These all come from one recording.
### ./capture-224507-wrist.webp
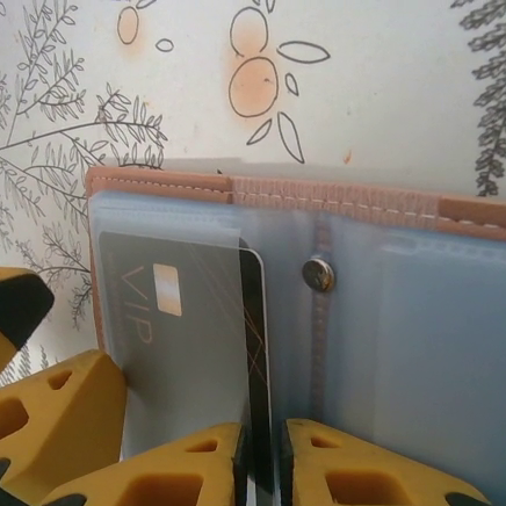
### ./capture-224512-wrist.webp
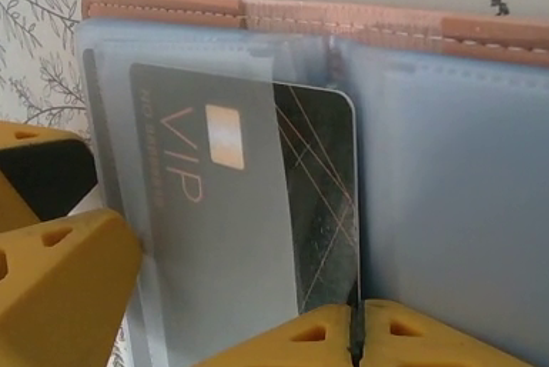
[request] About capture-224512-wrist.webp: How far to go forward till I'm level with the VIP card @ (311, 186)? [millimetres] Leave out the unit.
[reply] 9
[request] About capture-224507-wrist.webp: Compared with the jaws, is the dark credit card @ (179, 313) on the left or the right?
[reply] left
